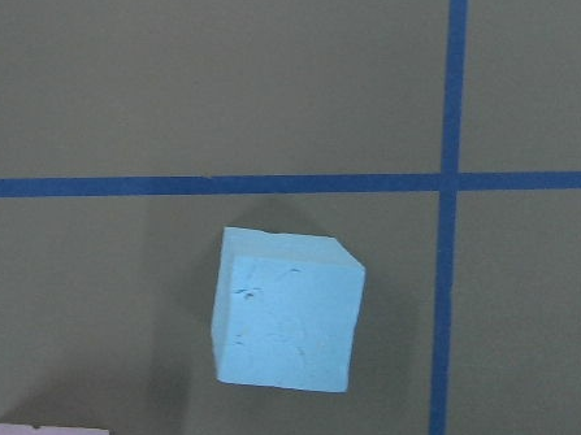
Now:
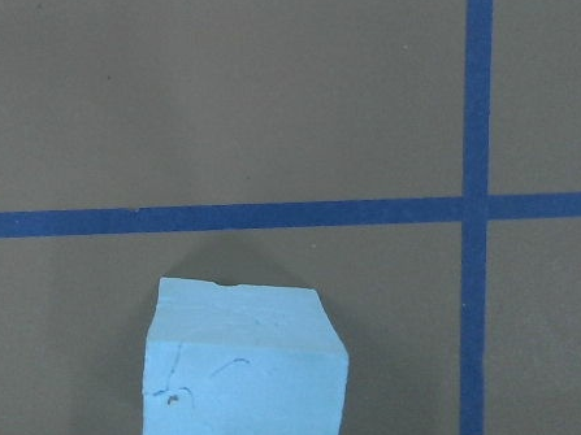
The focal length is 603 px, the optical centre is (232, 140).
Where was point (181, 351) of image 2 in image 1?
[256, 264]
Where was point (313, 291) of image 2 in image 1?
[333, 238]
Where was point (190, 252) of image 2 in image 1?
[246, 209]
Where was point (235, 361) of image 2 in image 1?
[292, 271]
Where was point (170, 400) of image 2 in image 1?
[247, 296]
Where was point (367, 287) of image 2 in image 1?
[371, 237]
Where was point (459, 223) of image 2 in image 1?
[437, 193]
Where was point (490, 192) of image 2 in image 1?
[459, 171]
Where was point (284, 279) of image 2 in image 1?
[312, 230]
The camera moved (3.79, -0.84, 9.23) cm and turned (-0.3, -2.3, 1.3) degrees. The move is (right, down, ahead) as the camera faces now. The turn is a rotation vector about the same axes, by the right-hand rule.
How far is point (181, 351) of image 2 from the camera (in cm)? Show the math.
In image 1: (256, 264)
Lens distortion: small
Without the rotation = (256, 264) rotated by (0.3, 2.3, -1.3) degrees = (283, 260)
Shift in x = 283 − 181 = 102 px
Pixels from centre = 283 − 232 = 51 px
Depth = (focal length × move right − pixels from centre × move ahead) ÷ shift = (603 × 3.79 − 51 × 9.23) ÷ 102 = (2285.37 − 470.73) ÷ 102 = 1814.64 ÷ 102 = 17.8 cm
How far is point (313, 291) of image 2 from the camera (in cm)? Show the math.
In image 1: (333, 238)
Lens distortion: small
Without the rotation = (333, 238) rotated by (0.3, 2.3, -1.3) degrees = (360, 233)
Shift in y = 233 − 291 = -58 px
Pixels from centre = 233 − 140 = 93 px
Depth = (focal length × move down − pixels from centre × move ahead) ÷ shift = (603 × (-0.84) − 93 × 9.23) ÷ (-58) = (-506.52 − 858.39) ÷ (-58) = -1364.91 ÷ (-58) = 23.5 cm
